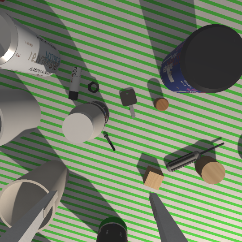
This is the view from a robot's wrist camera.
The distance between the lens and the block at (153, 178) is 0.315 m.
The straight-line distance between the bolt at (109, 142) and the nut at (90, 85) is 0.095 m.
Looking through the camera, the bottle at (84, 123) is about 0.197 m away.
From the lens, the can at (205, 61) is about 0.195 m away.
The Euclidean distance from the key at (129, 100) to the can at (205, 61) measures 0.145 m.
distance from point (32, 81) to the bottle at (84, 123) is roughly 0.176 m
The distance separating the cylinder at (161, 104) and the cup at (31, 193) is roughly 0.236 m.
